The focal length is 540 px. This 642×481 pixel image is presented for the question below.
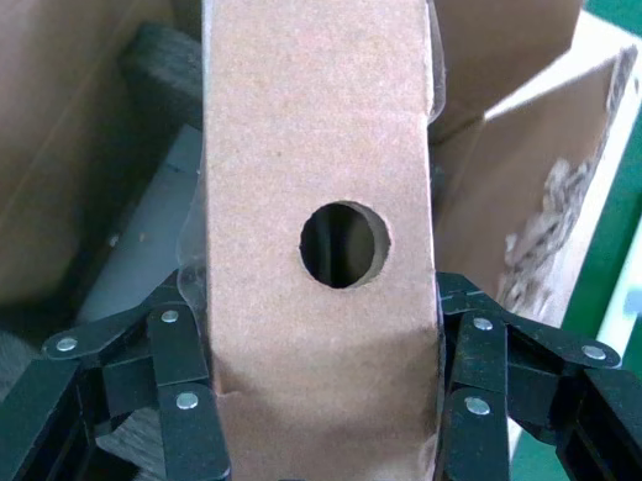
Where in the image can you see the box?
(314, 121)

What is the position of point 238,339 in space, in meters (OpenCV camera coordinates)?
(-0.017, 0.021, 0.113)

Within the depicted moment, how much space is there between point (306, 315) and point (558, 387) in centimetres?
5.4

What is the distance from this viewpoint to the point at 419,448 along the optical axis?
0.12 metres

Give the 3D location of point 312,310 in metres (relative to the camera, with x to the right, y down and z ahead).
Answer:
(-0.002, 0.015, 0.116)

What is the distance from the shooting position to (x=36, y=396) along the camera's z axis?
8.9 cm

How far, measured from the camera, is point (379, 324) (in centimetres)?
11.9

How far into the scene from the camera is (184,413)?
8.9 centimetres

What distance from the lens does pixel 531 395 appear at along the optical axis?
4.59 inches

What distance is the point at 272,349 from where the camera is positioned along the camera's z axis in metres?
0.11

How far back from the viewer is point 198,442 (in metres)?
0.08

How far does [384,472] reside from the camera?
0.12m
